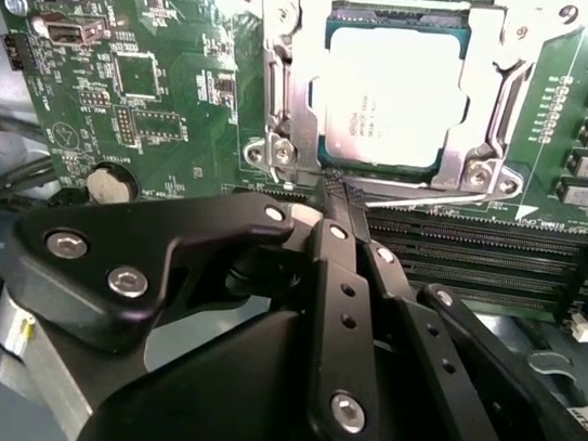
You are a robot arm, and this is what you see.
A sideways reach starts at the metal-framed socket and ends at the cpu. Which image direction is that, left or right?
right
Dragging the mouse pointer from the metal-framed socket to the cpu in this image, which way would it move, right or left?
right
